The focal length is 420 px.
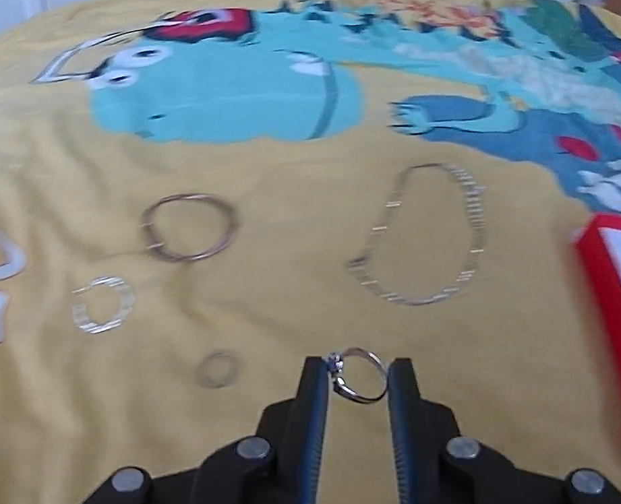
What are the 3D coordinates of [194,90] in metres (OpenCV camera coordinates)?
(-0.134, -0.180, 0.430)

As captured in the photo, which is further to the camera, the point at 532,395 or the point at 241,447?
the point at 532,395

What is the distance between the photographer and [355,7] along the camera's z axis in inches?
28.43

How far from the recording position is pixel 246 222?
29.4cm

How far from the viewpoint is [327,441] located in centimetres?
19.3

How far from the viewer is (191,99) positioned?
415mm

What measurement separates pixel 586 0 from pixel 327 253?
170.0 cm

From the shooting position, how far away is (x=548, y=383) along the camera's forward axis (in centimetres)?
21.7

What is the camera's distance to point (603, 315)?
249 mm

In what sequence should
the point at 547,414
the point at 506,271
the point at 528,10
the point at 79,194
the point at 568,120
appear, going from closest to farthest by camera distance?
the point at 547,414
the point at 506,271
the point at 79,194
the point at 568,120
the point at 528,10

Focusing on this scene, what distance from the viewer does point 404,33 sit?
0.632 m

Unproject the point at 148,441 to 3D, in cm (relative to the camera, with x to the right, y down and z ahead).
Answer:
(-8.5, 9.5, 18.4)

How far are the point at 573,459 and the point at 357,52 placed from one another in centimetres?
54.4

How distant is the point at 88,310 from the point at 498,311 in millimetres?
267

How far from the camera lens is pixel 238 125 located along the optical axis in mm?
381

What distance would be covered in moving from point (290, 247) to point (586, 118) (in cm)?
49.2

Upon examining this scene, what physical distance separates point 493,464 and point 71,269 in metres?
0.277

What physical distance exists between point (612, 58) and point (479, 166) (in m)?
0.657

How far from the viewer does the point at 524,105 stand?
481mm

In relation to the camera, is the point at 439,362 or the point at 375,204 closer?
the point at 439,362

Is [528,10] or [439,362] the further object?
[528,10]

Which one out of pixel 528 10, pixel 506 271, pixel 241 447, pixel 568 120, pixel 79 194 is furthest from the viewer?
pixel 528 10

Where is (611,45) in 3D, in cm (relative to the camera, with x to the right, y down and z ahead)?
(67.2, -48.9, 67.7)
